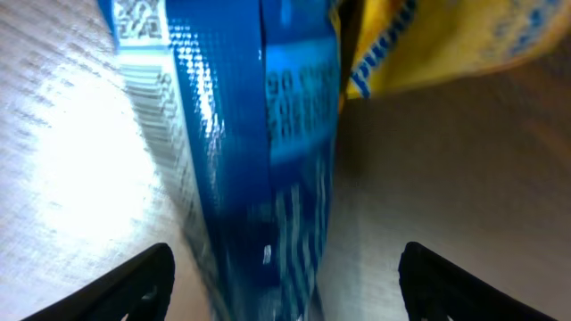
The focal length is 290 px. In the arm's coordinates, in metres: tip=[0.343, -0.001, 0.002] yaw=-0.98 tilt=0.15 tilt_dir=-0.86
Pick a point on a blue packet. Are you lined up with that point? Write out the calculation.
Blue packet: pixel (228, 62)
Going straight down, the gripper lands at: (276, 234)
Offset right in the picture ≈ -0.012 m
Offset up in the picture ≈ 0.067 m
Picture right, in the arm's axes = (cos(yaw), sin(yaw)) = (cos(-0.98), sin(-0.98)) = (0.557, -0.830)
Picture up, in the arm's axes = (-sin(yaw), cos(yaw)) = (0.830, 0.557)
Move = offset right × picture right + offset up × picture up = -0.012 × (0.557, -0.830) + 0.067 × (0.830, 0.557) = (0.049, 0.047) m
Goal = tip + move = (0.343, -0.001) + (0.049, 0.047) = (0.392, 0.046) m
Distance to move = √(0.049² + 0.047²) = 0.068 m
Lined up (within 0.02 m)? 0.068 ≥ 0.02, so no
